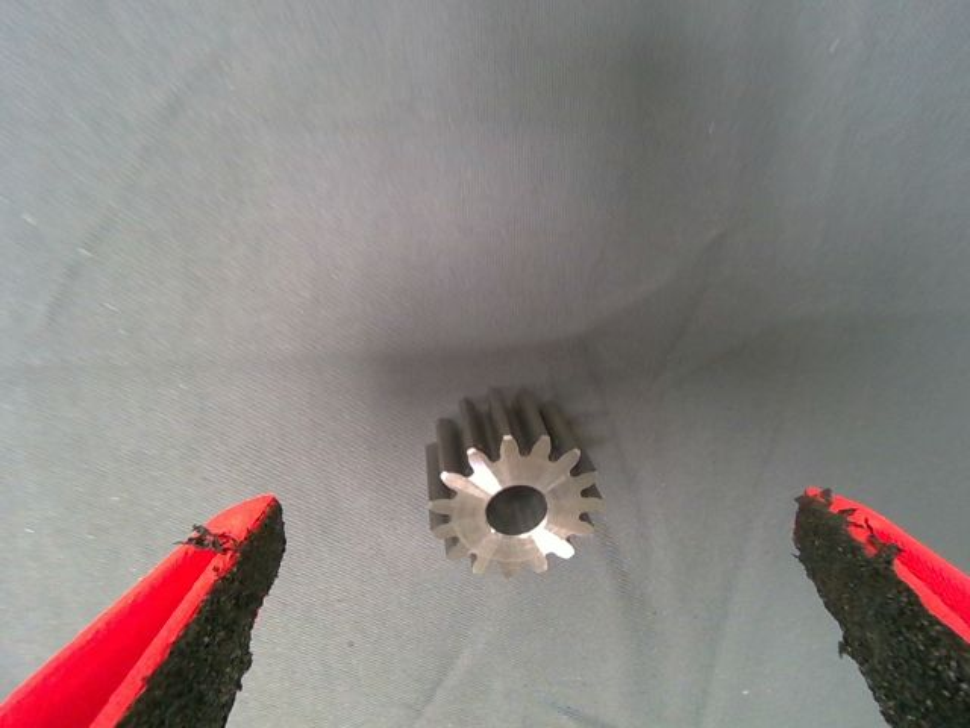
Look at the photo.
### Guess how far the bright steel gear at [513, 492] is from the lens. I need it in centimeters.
14.9

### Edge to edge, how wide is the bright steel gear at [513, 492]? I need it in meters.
0.041

